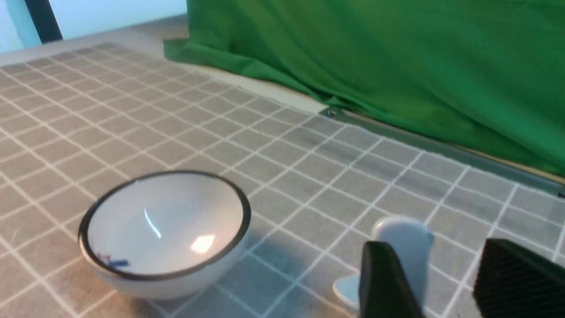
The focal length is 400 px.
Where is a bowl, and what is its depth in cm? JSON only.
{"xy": [163, 229], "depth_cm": 30.0}
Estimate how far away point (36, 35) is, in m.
0.817
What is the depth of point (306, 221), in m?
0.348
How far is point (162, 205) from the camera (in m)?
0.309
